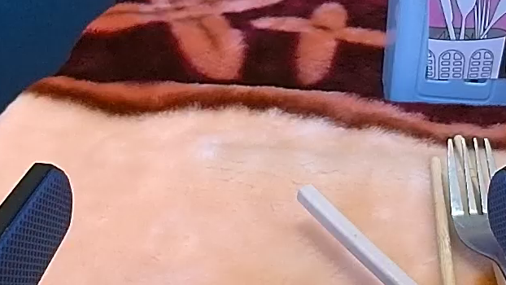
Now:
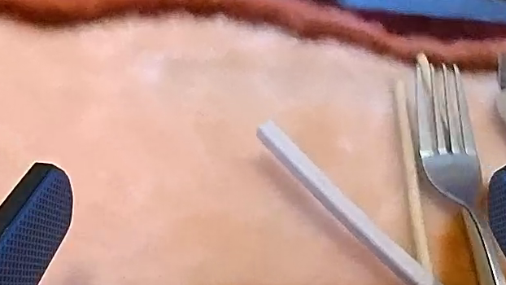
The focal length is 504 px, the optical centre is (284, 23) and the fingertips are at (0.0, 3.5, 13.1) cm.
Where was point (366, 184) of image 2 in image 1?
[401, 246]
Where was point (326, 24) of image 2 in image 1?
[370, 115]
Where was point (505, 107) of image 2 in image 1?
out of view
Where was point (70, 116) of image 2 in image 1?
[128, 184]
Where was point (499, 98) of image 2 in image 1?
out of view
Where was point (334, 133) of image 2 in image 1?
[373, 205]
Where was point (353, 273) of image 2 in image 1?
out of view
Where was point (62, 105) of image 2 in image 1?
[122, 175]
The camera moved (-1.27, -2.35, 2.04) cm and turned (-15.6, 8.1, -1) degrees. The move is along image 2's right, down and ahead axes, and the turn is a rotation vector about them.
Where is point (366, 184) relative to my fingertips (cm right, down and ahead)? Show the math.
In image 1: (401, 246)
Lens distortion: too large to triangulate
Depth ≈ 17.0 cm
Right of the camera ≈ 2.9 cm
Down from the camera ≈ 5.7 cm
From the fingertips = (right, down, depth) - fingertips = (2.9, 5.7, 17.0) - (0.0, 3.5, 13.1) = (2.9, 2.2, 3.9) cm
Between the fingers? no
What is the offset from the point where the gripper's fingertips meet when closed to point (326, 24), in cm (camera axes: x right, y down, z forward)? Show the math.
In image 1: (370, 115)
Lens distortion: small
With the camera's turn undone = (370, 115) rotated by (15.6, -8.1, 1) degrees = (297, -23)
Disparity in y = -23 - 24 = -47 px
Pixels from centre = -23 - 23 = -46 px
Depth = (focal length · move down - pixels from centre · move ahead) / disparity = (504 · (-2.35) - (-46) · 2.04) / (-47) = (-1184.4 - (-93.84)) / (-47) = -1090.56 / (-47) = 23.2 cm
Right of the camera = (x - centre x) · depth / focal length = (326 - 284) · 23.2 / 504 = 1.9 cm
Down from the camera = (y - centre y) · depth / focal length = (24 - 23) · 23.2 / 504 = 0.0 cm
From the fingertips = (right, down, depth) - fingertips = (1.9, 0.0, 23.2) - (0.0, 3.5, 13.1) = (1.9, -3.5, 10.1) cm
Between the fingers? no
